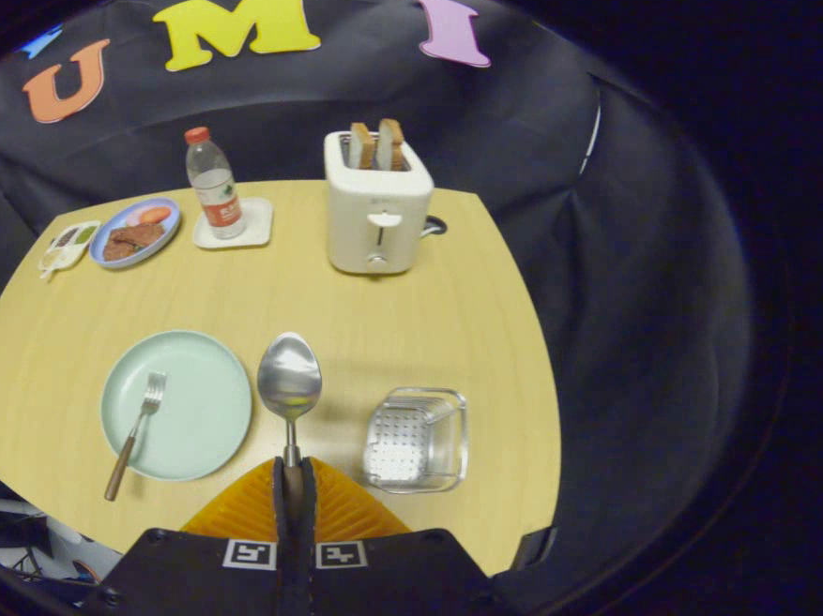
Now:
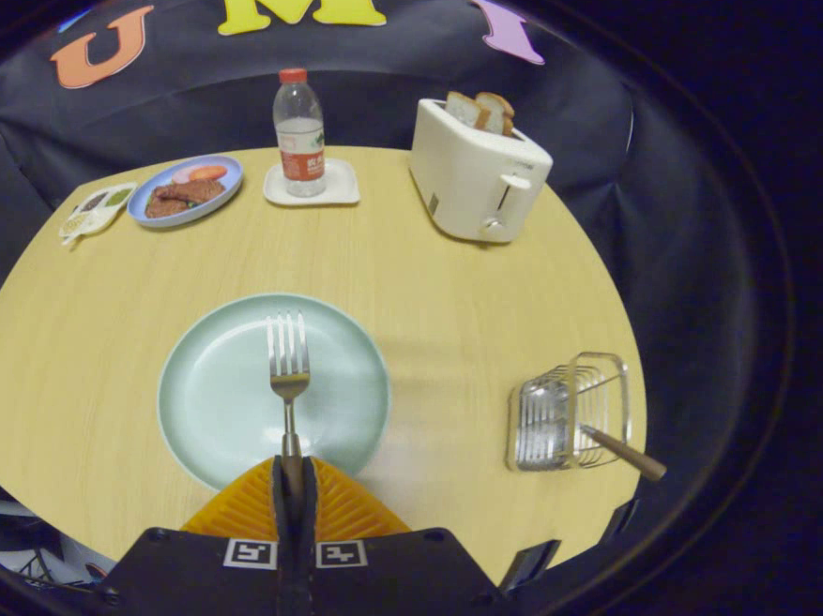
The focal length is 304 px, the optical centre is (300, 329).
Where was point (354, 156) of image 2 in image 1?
[282, 191]
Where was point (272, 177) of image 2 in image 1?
[201, 222]
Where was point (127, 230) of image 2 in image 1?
[89, 268]
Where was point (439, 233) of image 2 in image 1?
[333, 269]
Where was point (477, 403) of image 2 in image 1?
[335, 421]
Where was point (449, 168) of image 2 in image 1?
[330, 211]
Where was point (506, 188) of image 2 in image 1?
[378, 226]
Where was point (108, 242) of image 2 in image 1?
[75, 277]
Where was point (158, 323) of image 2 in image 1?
[107, 349]
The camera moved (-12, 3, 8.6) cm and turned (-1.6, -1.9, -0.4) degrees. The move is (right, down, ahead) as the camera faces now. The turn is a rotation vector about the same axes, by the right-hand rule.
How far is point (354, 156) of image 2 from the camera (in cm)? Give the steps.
In image 1: (282, 191)
Lens distortion: too large to triangulate
Depth by eye ≈ 48.4 cm
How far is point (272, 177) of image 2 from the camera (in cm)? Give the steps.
In image 1: (201, 222)
Lens distortion: too large to triangulate
Depth by eye ≈ 44.2 cm
